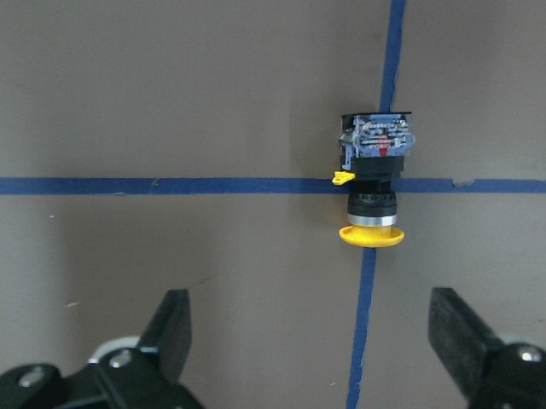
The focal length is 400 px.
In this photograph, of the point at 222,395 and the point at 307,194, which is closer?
the point at 307,194

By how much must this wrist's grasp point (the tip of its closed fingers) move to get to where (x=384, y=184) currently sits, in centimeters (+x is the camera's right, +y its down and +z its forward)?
(5.0, -5.0, 7.4)

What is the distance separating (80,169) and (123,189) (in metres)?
0.025

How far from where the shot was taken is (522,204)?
0.284 meters

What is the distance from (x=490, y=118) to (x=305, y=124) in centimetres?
12.6

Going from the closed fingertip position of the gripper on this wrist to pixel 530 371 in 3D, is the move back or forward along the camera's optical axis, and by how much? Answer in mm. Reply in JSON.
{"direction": "back", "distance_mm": 66}

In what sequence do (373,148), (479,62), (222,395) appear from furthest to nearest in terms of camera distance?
(222,395)
(479,62)
(373,148)

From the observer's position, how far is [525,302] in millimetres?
305

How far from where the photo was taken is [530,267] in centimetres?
29.8

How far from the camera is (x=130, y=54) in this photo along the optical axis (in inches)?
8.57

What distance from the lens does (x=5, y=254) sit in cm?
23.0

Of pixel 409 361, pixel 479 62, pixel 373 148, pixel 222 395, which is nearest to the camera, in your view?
pixel 373 148

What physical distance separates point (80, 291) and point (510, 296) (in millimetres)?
302

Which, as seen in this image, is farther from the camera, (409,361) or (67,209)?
(409,361)

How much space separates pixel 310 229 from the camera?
260 millimetres

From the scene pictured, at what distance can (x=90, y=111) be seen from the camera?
221 millimetres

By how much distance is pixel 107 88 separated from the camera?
220 mm

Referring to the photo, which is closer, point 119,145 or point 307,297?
point 119,145

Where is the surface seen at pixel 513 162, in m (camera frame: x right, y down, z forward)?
(0.161, -0.028, 0.275)

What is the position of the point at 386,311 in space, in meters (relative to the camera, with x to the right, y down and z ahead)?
(0.076, 0.077, 0.285)

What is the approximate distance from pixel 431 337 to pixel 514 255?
7.53 inches

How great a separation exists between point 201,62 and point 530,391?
0.209 metres

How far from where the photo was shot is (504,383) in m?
0.086

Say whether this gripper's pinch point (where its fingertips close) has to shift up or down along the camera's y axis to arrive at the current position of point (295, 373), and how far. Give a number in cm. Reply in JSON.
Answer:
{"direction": "down", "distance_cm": 8.3}

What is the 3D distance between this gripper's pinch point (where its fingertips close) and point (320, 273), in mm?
111

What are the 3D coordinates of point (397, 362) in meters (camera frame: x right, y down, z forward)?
(0.088, 0.119, 0.297)

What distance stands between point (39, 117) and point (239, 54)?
0.115 metres
